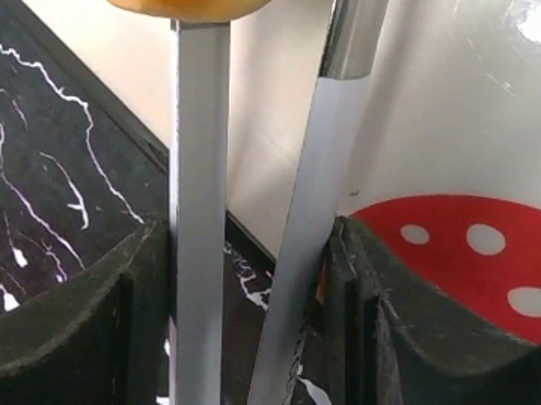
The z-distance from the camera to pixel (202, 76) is 13 centimetres.
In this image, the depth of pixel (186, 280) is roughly 15 centimetres.
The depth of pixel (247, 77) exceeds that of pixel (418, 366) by 9 centimetres.
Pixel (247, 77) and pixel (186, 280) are 5 centimetres apart.
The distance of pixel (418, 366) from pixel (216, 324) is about 9 centimetres.
